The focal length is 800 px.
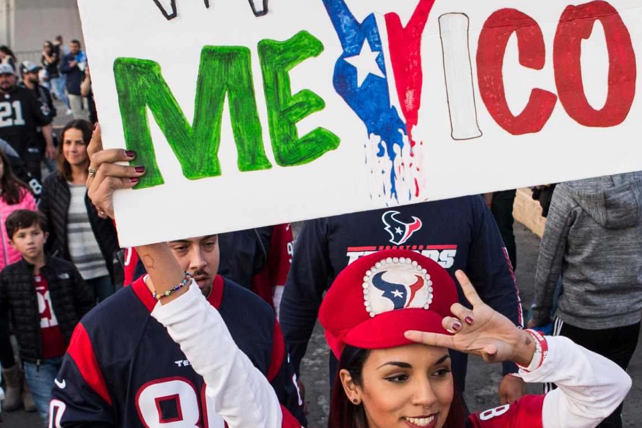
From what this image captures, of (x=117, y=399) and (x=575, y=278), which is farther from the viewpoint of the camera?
(x=575, y=278)

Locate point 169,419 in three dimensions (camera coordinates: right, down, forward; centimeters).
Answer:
(-45, 61, 240)

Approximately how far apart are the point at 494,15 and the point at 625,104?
1.23ft

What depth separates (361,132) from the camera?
1.87 metres

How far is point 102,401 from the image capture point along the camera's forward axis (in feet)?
7.78

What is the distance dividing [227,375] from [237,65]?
2.26 ft

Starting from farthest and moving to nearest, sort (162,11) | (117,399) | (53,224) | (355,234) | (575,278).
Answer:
1. (53,224)
2. (575,278)
3. (355,234)
4. (117,399)
5. (162,11)

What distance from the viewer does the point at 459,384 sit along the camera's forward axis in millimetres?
3008

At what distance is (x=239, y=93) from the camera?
71.2 inches

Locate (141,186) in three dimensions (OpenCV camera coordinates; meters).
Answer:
(-0.40, -0.06, 1.76)

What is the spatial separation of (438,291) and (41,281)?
3.48m

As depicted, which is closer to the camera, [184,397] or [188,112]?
[188,112]

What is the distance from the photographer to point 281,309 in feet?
11.3

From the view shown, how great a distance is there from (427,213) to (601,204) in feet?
3.20

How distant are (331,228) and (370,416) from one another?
4.53 feet

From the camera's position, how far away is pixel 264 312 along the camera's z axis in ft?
8.48

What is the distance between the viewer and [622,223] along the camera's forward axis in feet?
12.1

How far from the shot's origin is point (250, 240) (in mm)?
3926

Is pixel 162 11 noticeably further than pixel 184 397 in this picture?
No

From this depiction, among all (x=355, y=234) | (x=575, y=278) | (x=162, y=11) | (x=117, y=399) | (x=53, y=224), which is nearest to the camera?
(x=162, y=11)

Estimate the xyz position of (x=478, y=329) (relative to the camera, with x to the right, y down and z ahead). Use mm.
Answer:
(337, 246, 1741)

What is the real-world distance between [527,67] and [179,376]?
51.8 inches

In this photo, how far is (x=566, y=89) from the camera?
1.94m
